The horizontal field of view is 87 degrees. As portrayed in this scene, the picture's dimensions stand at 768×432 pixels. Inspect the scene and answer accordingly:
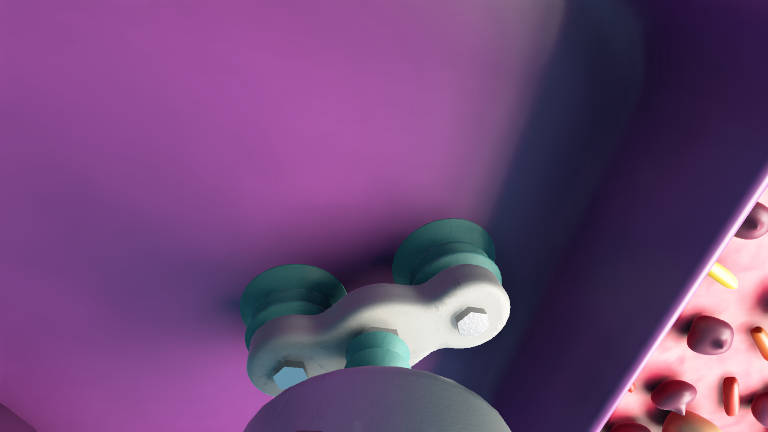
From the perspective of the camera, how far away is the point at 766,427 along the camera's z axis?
1.368ft

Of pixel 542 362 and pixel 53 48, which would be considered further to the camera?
pixel 542 362

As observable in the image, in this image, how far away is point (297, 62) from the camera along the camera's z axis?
94 millimetres

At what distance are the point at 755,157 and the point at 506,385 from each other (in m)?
0.104

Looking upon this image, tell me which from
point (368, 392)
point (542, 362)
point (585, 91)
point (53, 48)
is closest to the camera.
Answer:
point (368, 392)

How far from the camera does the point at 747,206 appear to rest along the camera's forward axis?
0.080 metres

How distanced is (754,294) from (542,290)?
14.62 inches

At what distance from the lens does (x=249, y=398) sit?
14.2 centimetres

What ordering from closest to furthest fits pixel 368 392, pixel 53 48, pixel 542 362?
pixel 368 392 < pixel 53 48 < pixel 542 362

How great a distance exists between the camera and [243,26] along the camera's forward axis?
0.292 ft

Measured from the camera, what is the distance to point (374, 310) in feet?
0.327

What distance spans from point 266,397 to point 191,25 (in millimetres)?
118

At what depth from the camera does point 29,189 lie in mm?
98

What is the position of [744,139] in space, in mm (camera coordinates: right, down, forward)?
(71, -15, 80)

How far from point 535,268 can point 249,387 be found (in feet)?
0.341

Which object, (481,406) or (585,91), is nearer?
(481,406)

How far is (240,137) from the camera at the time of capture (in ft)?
0.328

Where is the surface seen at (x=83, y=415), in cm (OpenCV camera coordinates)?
(-9.9, 6.6, 13.4)

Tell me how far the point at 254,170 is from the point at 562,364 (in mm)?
104

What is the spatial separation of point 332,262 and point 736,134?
0.099 meters

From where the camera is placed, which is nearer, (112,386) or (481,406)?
(481,406)

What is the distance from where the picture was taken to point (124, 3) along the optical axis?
0.084m

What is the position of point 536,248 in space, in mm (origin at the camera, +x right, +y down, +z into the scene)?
(48, 10, 129)
